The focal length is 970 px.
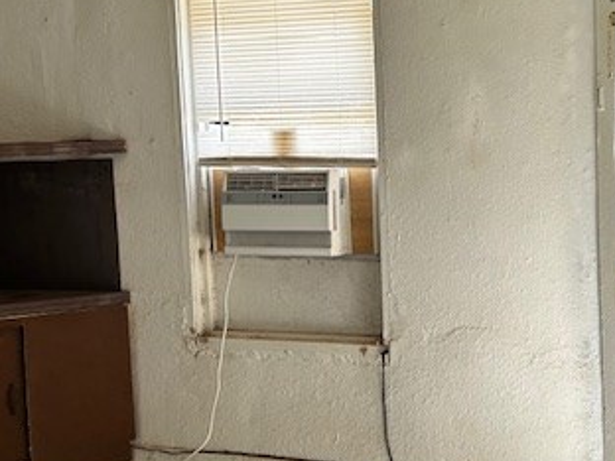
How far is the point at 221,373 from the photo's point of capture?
4099 mm

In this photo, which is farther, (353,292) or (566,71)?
(353,292)

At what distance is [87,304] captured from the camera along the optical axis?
4.16 m

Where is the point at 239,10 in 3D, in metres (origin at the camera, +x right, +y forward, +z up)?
(-0.27, 3.91, 0.88)

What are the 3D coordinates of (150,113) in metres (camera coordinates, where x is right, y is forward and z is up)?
(-0.64, 4.08, 0.48)

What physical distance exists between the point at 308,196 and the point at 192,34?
0.85 meters

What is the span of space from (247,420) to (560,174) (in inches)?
65.1

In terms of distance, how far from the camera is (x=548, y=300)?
347 centimetres

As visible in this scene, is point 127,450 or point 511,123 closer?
point 511,123

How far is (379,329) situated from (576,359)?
32.4 inches

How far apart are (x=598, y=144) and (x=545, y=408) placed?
3.25 ft

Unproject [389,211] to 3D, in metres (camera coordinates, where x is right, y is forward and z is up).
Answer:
(0.31, 3.70, 0.07)

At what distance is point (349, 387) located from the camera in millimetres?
3865

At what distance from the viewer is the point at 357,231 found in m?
3.89

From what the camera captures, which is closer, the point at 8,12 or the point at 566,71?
the point at 566,71

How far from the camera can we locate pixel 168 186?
13.4ft

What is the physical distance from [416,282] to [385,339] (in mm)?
265

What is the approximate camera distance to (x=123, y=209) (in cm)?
420

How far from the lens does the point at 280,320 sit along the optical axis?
407cm

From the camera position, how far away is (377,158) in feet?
12.2

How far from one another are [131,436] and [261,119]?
148 cm
